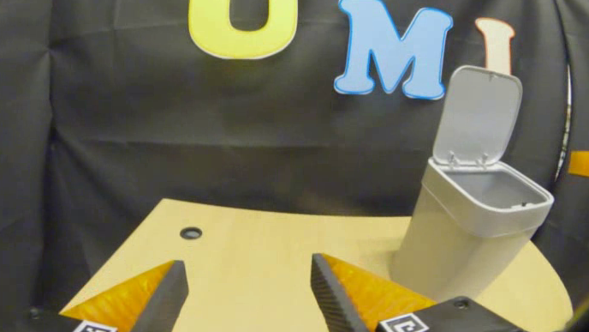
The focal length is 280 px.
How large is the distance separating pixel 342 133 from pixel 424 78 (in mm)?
291

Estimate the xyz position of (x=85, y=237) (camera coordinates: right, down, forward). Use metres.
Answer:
(-0.802, 0.355, 0.825)

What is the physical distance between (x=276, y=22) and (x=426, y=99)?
0.467 meters

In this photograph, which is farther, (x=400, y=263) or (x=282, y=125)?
(x=282, y=125)

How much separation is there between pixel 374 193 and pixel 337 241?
22.5 cm

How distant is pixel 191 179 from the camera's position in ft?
2.520

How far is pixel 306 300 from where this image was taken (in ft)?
1.565

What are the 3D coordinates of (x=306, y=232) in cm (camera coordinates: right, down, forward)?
(3.5, 19.5, 69.1)

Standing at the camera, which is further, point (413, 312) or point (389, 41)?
point (389, 41)

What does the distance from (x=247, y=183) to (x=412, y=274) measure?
0.528 meters

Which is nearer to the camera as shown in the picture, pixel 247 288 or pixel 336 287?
pixel 336 287

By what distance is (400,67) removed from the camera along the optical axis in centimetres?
63.9

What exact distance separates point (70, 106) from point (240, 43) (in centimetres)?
58.9

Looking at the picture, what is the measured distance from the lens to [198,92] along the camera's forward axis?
26.13 inches

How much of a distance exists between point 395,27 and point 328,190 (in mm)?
548

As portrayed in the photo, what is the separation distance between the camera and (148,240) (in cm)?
57.4

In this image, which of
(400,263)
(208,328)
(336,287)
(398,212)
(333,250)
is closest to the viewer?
(336,287)

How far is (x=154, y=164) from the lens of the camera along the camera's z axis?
737mm

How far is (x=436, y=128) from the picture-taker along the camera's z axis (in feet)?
2.386

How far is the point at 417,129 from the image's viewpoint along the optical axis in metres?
0.725

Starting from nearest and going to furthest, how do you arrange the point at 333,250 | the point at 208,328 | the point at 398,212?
the point at 208,328 → the point at 333,250 → the point at 398,212

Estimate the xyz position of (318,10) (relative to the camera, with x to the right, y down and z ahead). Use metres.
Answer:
(0.079, -0.431, 0.584)

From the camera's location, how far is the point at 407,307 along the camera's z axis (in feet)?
0.299
